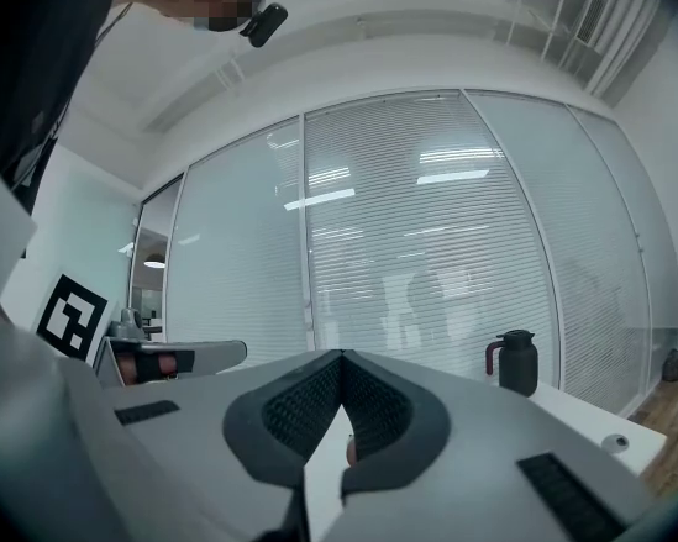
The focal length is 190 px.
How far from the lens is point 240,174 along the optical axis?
1062mm

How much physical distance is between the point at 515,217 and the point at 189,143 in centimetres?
275.8

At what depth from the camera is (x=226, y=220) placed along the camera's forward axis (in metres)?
1.011

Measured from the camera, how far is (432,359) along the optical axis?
642 millimetres

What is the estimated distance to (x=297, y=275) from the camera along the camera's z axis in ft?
2.721

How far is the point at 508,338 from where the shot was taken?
461 mm

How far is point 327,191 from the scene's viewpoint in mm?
873

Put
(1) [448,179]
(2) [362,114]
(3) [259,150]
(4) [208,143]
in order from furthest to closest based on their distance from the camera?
(4) [208,143]
(3) [259,150]
(2) [362,114]
(1) [448,179]

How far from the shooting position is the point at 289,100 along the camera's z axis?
1.108 m

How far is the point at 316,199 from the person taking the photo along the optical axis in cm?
88.2

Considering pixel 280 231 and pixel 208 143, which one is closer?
pixel 280 231

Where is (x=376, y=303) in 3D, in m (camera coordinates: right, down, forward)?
(0.148, 0.130, 0.735)

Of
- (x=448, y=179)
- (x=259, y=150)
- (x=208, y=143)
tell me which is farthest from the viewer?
(x=208, y=143)

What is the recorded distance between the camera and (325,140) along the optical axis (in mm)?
943

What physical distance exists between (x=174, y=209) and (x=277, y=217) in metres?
1.117

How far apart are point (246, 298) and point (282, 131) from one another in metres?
1.095

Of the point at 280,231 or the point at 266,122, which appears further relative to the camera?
the point at 266,122

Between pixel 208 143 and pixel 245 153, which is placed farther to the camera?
pixel 208 143

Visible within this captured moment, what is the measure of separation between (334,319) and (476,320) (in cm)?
57.2

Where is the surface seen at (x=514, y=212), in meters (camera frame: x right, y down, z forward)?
(0.784, -0.249, 0.616)

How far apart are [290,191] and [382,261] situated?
23.63 inches

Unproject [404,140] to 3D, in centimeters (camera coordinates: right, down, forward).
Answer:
(34.2, -68.6, 81.4)

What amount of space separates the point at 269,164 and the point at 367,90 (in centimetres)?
84.1
